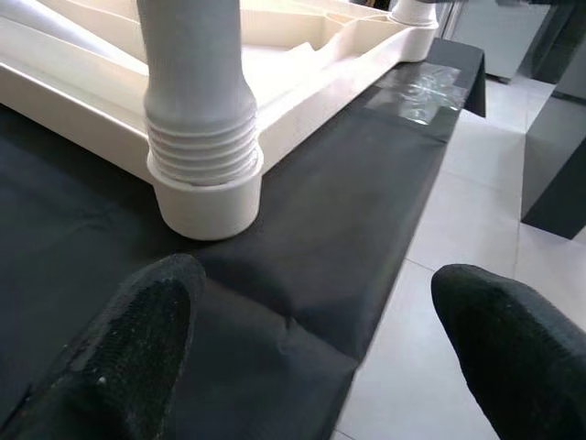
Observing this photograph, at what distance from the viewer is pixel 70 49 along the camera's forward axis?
24.2cm

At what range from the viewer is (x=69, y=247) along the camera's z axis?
0.174m

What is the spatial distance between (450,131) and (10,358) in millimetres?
319

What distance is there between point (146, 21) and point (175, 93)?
0.081ft

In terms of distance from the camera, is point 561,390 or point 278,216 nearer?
point 561,390

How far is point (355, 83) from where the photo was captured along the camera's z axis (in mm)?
313

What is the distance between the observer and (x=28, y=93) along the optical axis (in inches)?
8.72

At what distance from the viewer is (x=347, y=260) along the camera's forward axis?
0.191 metres

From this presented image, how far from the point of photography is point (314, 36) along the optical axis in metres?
0.412

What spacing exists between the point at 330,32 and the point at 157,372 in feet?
1.350

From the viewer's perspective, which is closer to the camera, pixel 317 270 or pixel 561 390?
pixel 561 390

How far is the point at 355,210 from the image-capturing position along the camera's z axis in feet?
0.727

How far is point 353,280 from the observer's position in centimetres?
18.1

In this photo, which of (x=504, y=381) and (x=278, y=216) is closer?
(x=504, y=381)

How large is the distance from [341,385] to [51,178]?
189 mm

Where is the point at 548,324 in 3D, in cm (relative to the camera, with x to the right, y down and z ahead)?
(4.5, 1.9, 6.7)

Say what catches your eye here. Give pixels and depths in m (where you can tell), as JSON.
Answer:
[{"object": "dark cabinet", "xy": [559, 175]}, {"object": "socket", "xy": [205, 196], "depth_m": 0.168}]

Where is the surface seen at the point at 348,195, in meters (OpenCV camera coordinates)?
(0.031, -0.016, 0.231)
